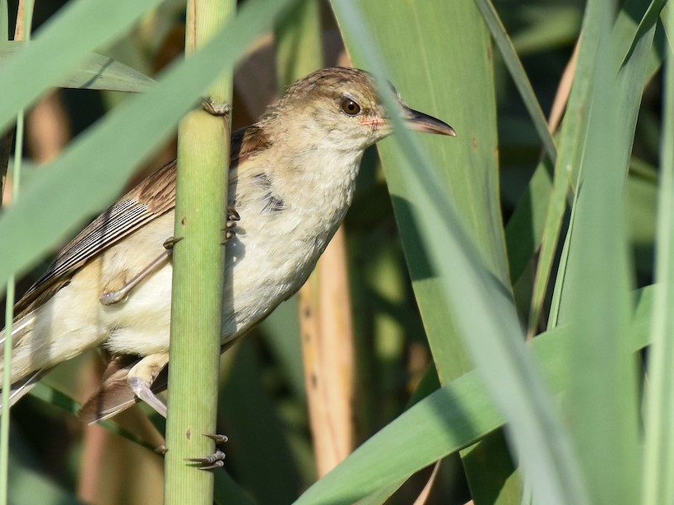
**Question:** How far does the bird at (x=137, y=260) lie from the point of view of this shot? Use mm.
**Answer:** 449 millimeters

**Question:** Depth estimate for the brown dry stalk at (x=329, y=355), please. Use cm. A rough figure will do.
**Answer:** 46 centimeters

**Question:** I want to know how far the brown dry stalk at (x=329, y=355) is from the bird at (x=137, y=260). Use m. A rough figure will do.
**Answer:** 0.07 meters

